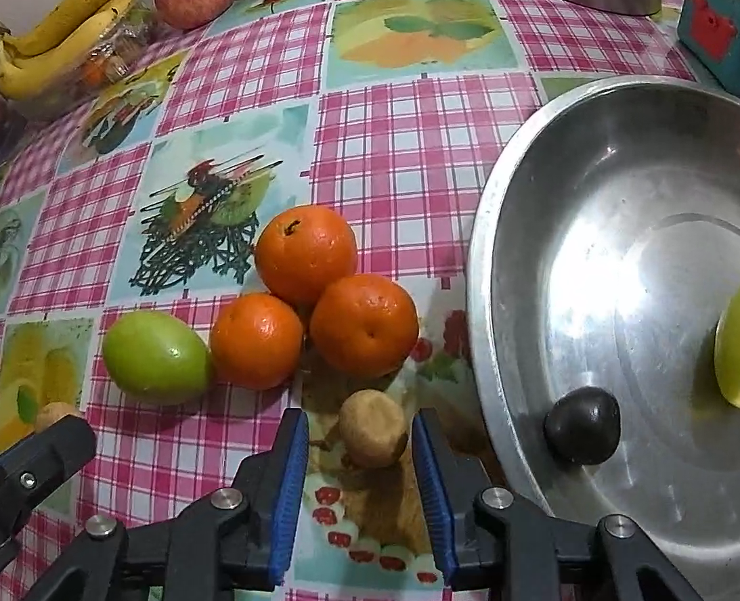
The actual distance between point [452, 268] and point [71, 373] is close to 0.214 m.
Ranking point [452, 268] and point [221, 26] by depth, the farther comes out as point [221, 26].
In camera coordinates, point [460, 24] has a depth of 0.227 m.
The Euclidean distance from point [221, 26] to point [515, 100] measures 0.279 m.
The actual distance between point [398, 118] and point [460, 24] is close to 0.101 m.
